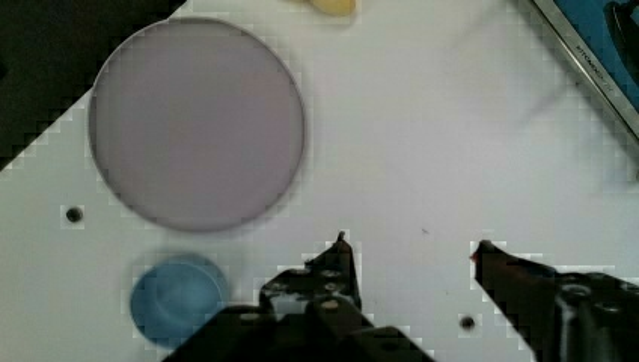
Seen from the camera, pixel (x=264, y=272) lies further off than pixel (x=253, y=322) by about 45 cm.
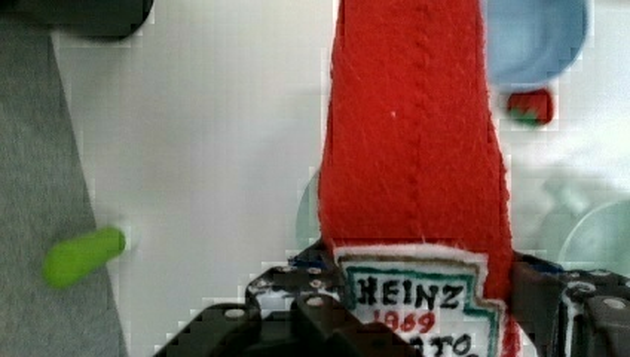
Seen from the camera, pixel (x=343, y=264) lies further off than pixel (x=281, y=333) by about 3 cm.
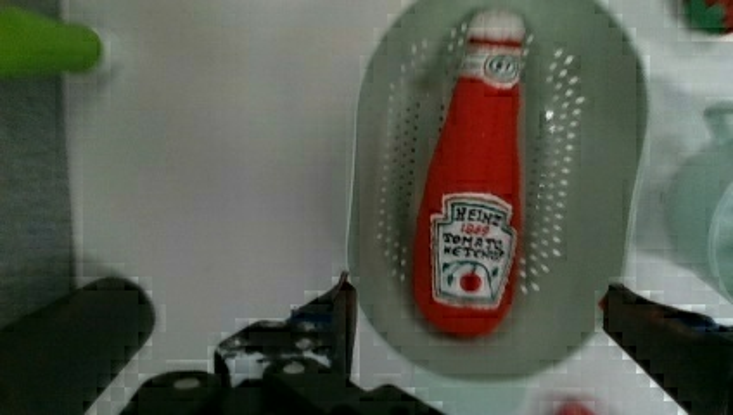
Seen from the camera, pixel (x=652, y=351) lies further off than pixel (x=704, y=346) by about 2 cm.
